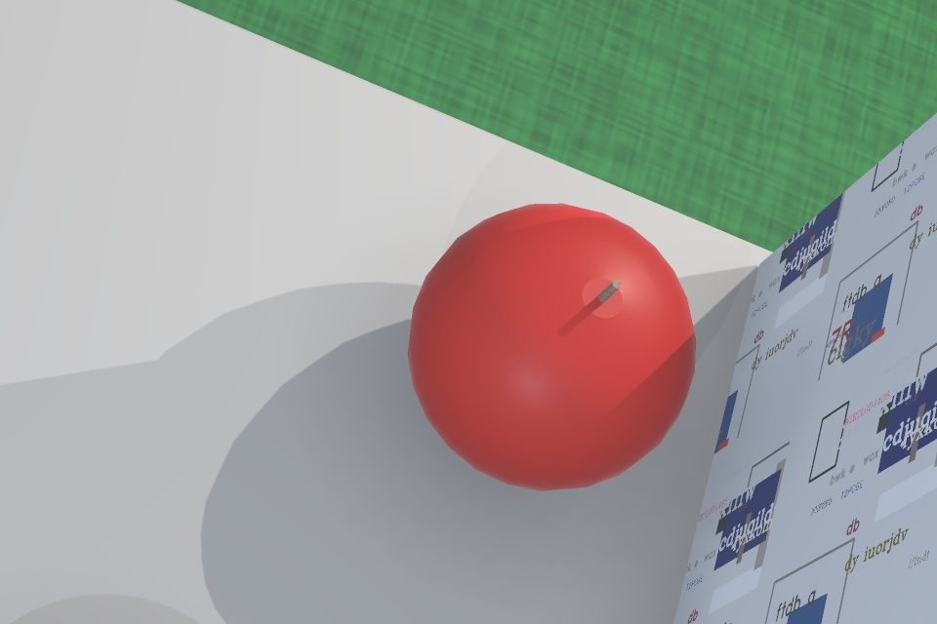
please estimate depth for point column 713, row 623
(Unit: mm) Return JSON.
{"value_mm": 599}
Looking at this photo, would you say point column 581, row 415 is nearer to the camera than point column 912, row 19? Return JSON.
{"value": true}
So how far is point column 581, row 415 from point column 68, row 540 in mm? Return JSON.
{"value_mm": 147}
What distance is point column 852, row 473 from the camera at in mm? Return JSON.
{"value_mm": 546}
At what distance from the camera does point column 771, row 366 appear in mm? Return JSON.
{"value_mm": 639}
At what distance from the camera does point column 68, row 540 appear in mm? Return JSON.
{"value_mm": 579}
What distance is there between point column 802, row 575 and point column 912, row 19 in mm? Return JSON.
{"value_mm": 1114}
I'd like to know the distance between point column 713, row 623 and point column 852, row 473. (Unit: mm) Return JSON.
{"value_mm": 77}
